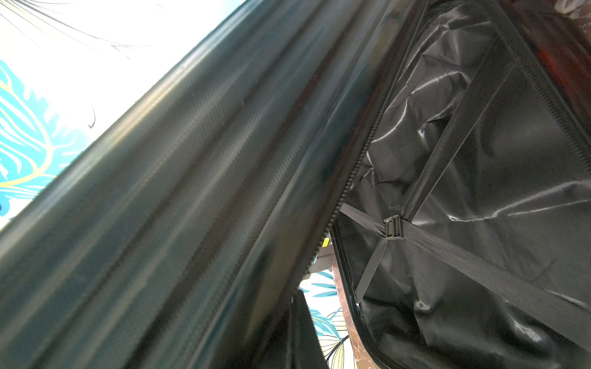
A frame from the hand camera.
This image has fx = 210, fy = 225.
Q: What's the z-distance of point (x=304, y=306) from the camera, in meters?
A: 0.082 metres
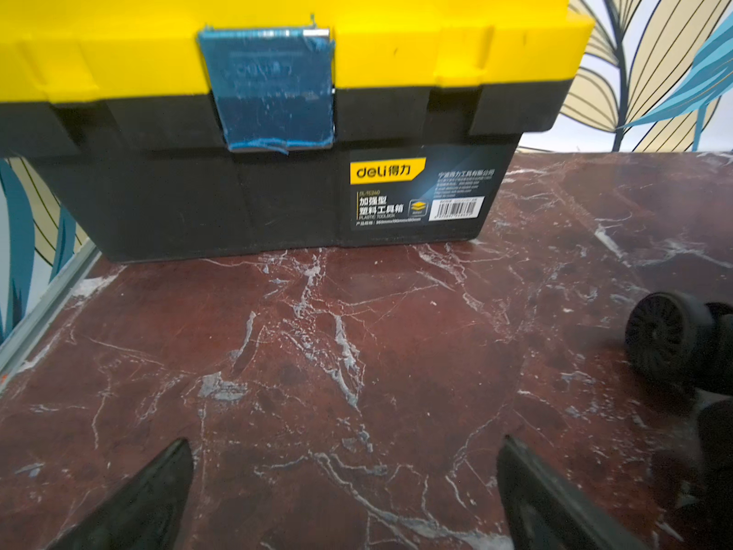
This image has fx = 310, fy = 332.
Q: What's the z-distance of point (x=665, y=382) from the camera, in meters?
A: 0.199 metres
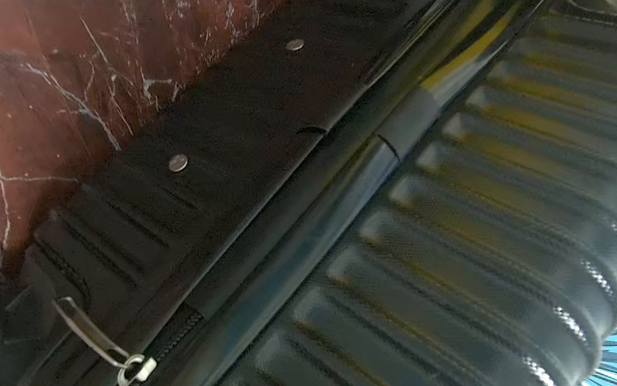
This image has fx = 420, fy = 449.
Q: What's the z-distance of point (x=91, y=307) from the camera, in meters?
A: 0.153 metres
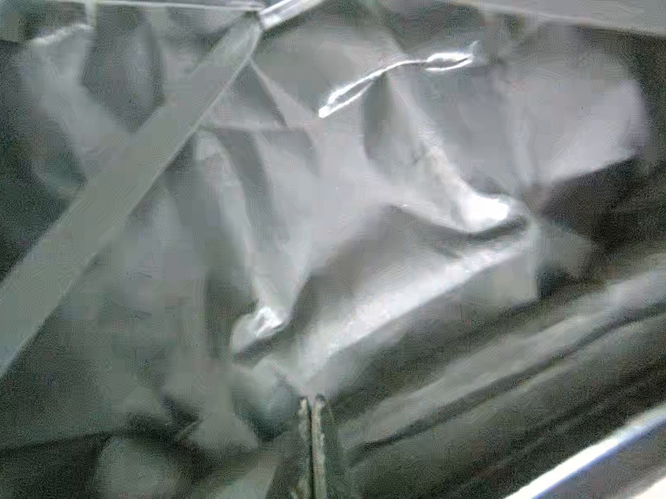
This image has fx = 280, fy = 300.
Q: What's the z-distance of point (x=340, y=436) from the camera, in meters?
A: 0.167 metres
